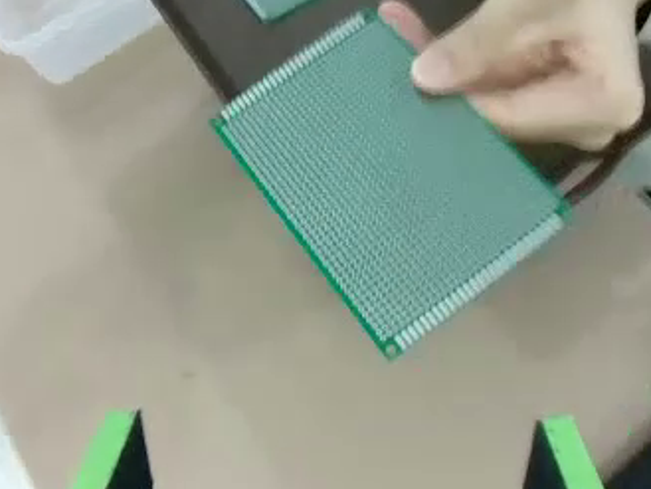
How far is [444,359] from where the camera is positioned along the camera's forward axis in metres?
0.56

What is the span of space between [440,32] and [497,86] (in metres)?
0.26

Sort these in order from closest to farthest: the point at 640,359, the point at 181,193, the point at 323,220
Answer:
the point at 323,220 < the point at 640,359 < the point at 181,193

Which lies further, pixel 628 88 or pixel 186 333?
pixel 186 333

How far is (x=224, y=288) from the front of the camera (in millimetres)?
618

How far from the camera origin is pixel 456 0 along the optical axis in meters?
0.51

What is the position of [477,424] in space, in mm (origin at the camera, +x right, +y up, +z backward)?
(120, -142, -537)

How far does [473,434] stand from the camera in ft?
1.75

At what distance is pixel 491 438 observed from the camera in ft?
1.74

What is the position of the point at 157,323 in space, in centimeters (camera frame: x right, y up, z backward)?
(-15.0, -7.1, -61.6)

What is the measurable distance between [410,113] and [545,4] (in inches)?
2.79

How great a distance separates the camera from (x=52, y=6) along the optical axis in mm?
799

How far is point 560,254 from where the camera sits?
1.900 feet

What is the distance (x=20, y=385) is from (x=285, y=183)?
483 mm

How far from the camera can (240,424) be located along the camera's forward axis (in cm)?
57.0

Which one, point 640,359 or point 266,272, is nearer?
point 640,359

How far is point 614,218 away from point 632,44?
1.160ft

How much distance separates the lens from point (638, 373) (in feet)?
1.74

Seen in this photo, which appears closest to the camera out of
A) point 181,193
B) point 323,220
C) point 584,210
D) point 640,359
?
point 323,220

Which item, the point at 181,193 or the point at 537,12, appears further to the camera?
the point at 181,193

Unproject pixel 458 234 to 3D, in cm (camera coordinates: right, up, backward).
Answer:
(4.4, 0.3, -23.3)

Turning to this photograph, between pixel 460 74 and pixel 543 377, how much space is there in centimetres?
36.2

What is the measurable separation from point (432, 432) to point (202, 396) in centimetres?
19.4
